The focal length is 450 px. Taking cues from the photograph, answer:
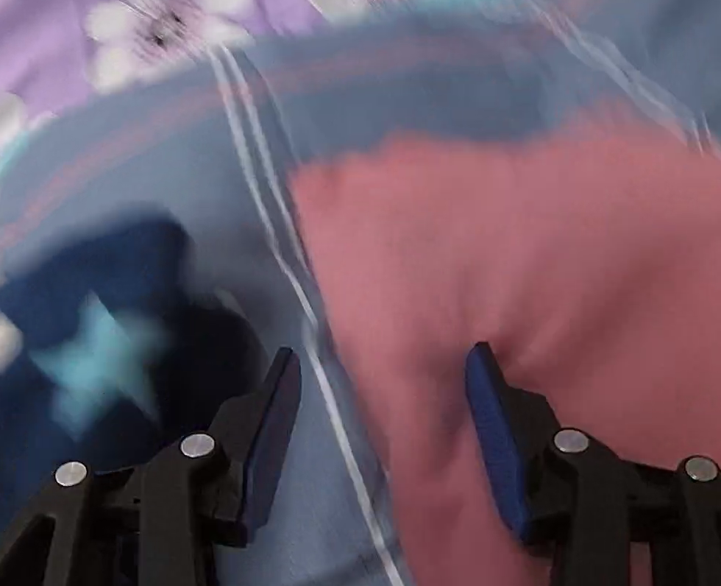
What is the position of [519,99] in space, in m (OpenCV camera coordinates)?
(0.126, -0.153, 0.322)

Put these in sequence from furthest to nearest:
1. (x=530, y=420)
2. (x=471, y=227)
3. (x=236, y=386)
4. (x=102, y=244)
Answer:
(x=236, y=386) > (x=102, y=244) > (x=471, y=227) > (x=530, y=420)

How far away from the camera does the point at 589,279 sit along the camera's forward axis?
0.13 meters

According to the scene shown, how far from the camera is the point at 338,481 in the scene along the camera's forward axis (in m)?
0.14

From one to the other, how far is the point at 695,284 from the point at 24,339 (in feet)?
0.78

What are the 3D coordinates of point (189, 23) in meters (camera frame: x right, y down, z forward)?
(-0.232, -0.346, 0.490)

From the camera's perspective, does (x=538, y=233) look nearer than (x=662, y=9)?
Yes

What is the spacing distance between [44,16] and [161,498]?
68.7cm

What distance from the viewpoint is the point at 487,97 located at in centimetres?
31.7

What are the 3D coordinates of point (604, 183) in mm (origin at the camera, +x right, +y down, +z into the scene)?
(93, -40, 153)

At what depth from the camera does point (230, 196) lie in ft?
0.85

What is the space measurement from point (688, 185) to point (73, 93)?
2.160ft

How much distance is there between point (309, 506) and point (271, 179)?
0.19 meters

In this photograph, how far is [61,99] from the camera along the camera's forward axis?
1.562ft

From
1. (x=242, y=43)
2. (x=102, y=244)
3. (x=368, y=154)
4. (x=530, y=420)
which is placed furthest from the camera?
(x=242, y=43)

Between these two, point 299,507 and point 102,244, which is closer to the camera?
point 299,507

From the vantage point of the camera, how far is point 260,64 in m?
0.32

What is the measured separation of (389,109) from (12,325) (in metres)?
0.26

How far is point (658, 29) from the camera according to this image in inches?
11.24

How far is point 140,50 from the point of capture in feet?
1.60

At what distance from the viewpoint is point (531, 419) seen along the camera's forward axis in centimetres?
8.5

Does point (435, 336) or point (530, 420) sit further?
point (435, 336)

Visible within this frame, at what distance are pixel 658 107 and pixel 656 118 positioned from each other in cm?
1.2
